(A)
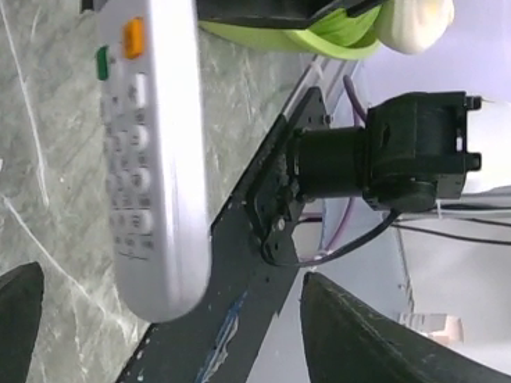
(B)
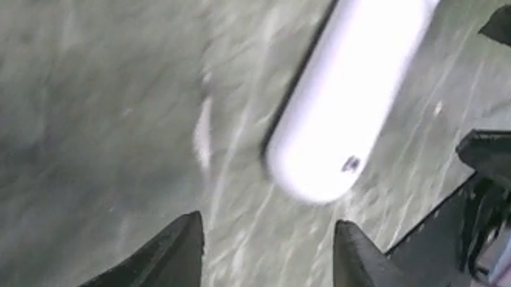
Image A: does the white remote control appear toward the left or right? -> Left.
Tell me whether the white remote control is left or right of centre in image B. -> Right.
